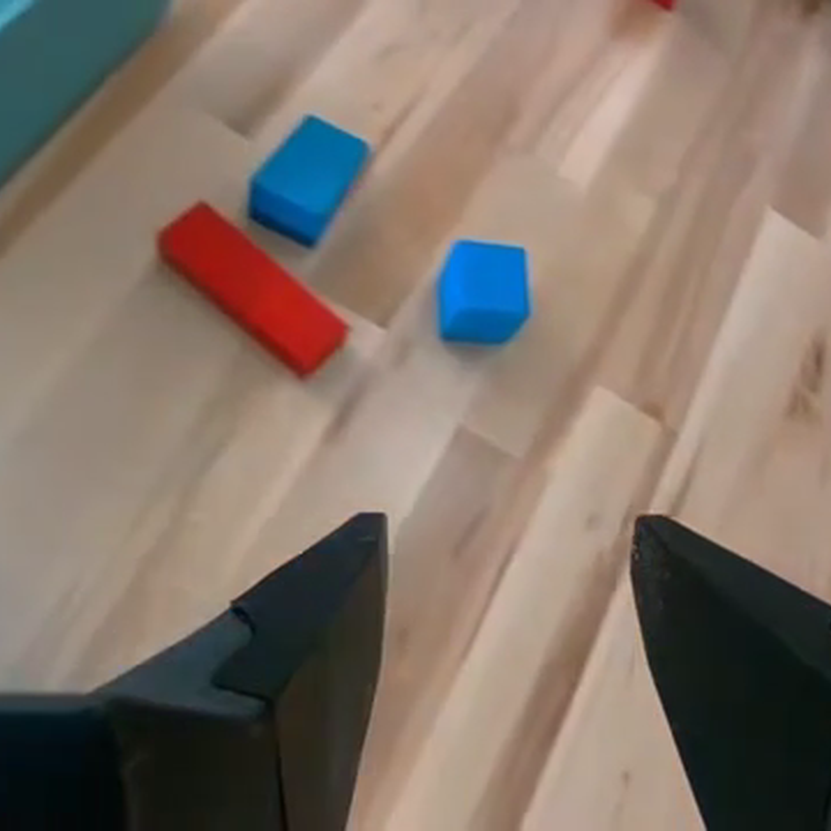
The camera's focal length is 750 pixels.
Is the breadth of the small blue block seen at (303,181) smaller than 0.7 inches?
no
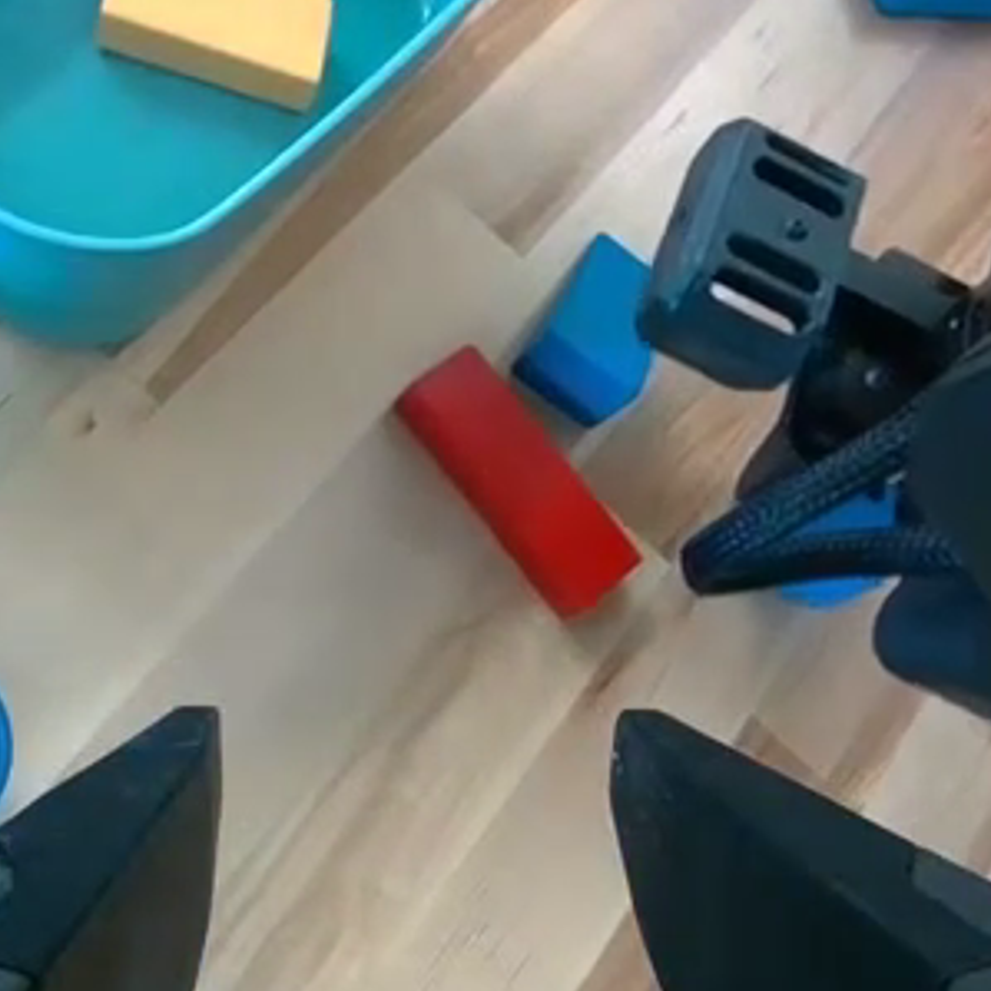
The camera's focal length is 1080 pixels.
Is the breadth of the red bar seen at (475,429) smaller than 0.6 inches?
no
